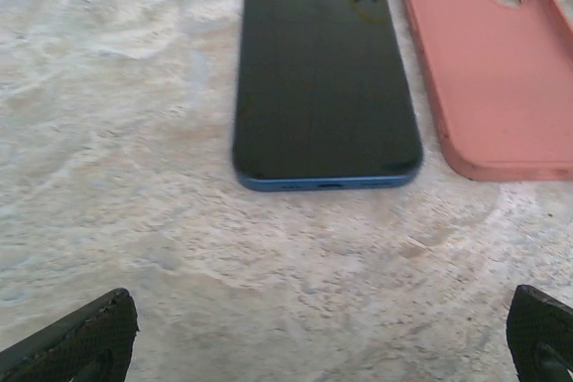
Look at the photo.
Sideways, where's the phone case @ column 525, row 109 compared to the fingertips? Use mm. 89 mm right.
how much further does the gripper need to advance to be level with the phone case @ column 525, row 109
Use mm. Roughly 92 mm.
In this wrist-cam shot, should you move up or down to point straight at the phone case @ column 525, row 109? Up.
